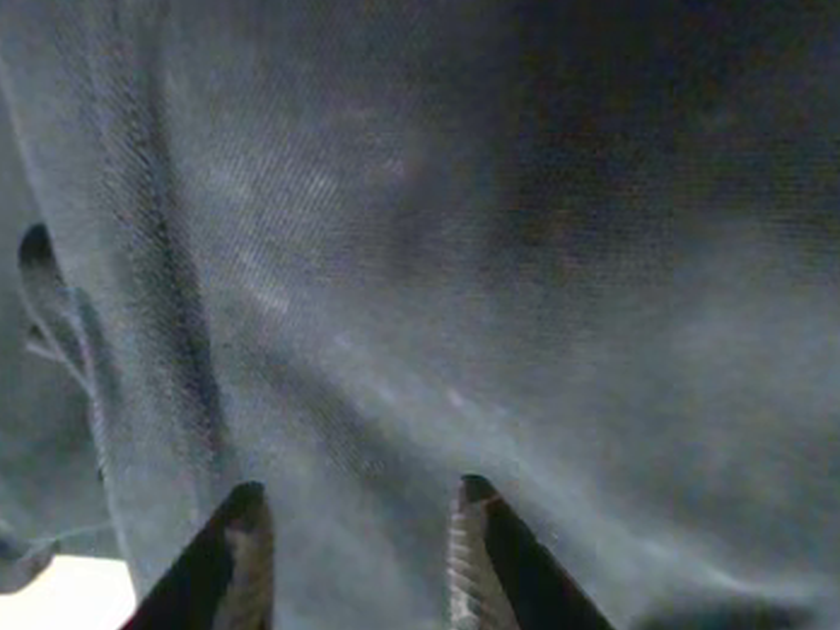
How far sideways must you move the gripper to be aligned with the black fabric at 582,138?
About 3.8 centimeters to the right.
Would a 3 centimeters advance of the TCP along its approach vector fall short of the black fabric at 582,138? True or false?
true
